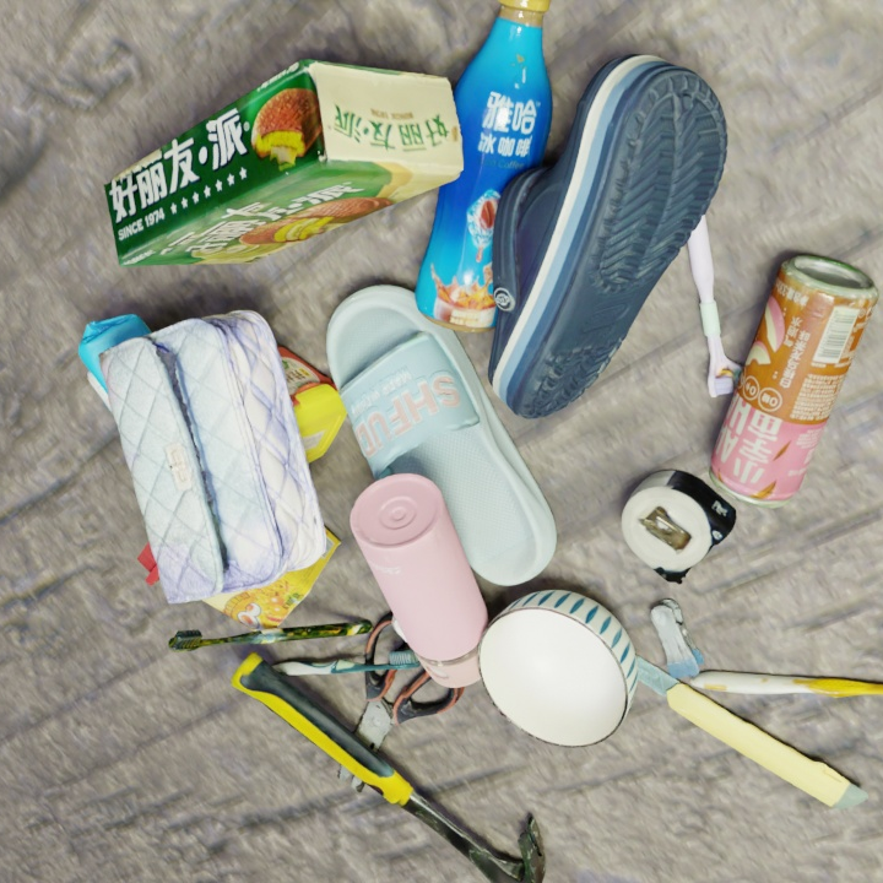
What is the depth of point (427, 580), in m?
0.789
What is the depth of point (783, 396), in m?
0.651
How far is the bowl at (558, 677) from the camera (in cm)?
82.9
